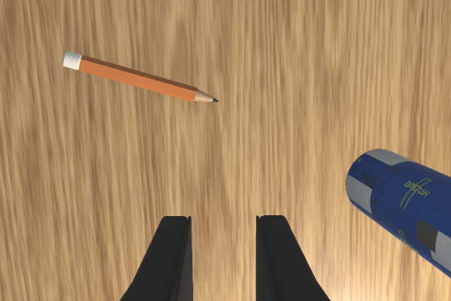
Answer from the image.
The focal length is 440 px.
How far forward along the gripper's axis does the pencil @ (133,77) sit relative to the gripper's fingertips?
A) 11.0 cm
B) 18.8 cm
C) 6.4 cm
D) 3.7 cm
B
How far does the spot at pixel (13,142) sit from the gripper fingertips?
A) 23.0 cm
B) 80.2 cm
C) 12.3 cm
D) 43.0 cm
A
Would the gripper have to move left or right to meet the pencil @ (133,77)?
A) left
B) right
A
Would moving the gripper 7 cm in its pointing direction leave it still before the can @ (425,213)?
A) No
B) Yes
B
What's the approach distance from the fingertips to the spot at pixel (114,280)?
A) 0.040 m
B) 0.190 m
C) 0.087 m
B
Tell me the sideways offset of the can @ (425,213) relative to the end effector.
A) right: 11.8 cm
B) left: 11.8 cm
A
